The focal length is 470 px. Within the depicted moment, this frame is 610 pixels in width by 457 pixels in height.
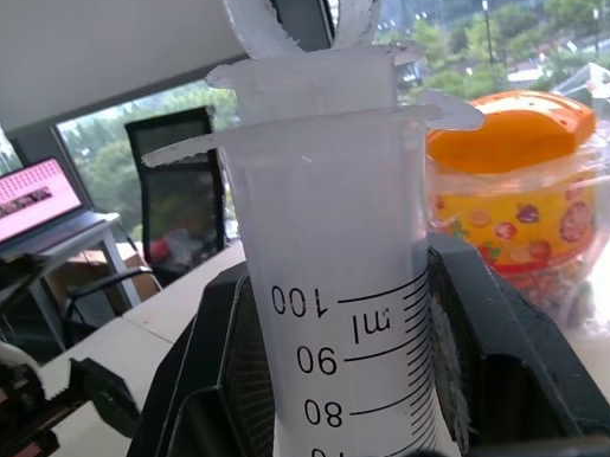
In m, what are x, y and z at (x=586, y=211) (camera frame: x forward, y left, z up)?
(0.410, -0.245, 0.015)

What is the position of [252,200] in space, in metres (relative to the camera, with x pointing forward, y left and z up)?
(0.075, 0.008, 0.004)

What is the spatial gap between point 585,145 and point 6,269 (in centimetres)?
43.4

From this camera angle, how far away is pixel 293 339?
7.8 centimetres

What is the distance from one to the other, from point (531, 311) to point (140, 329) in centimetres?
64.4

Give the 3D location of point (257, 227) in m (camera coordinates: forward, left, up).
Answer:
(0.077, 0.008, 0.000)

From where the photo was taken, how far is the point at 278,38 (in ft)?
0.248

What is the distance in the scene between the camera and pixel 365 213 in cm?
7.3

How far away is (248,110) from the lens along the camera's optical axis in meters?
0.074

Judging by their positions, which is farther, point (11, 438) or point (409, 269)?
point (11, 438)

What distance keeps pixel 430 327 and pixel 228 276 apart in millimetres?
38

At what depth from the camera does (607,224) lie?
1.388 feet

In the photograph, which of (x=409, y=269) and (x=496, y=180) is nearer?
(x=409, y=269)

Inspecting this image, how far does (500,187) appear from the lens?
40.8 centimetres

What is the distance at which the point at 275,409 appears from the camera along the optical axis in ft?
0.279

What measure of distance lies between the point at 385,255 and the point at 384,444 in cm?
3.7

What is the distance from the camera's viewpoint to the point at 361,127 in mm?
69

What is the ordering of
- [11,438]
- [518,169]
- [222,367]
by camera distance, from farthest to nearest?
[518,169] > [11,438] > [222,367]

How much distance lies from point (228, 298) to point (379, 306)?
26mm

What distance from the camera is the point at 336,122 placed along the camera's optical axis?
0.068 metres

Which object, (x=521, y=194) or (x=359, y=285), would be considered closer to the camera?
(x=359, y=285)

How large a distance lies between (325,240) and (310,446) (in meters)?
0.040

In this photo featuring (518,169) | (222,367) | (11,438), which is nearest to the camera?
(222,367)
